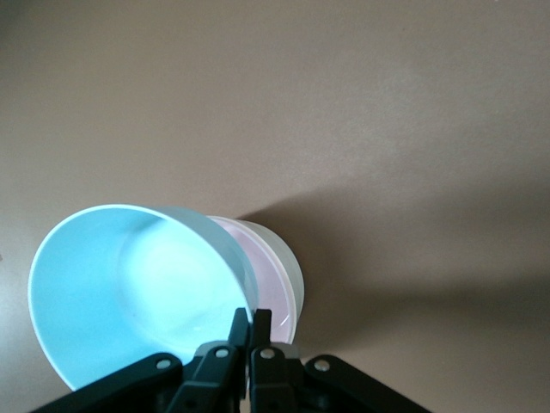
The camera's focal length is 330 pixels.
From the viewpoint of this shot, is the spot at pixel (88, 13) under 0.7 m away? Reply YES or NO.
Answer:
YES.
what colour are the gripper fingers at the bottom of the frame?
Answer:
The gripper fingers are black.
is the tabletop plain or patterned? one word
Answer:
plain
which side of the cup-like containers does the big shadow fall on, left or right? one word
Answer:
right
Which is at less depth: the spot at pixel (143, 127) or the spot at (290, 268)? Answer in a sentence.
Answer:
The spot at (290, 268) sits closer.
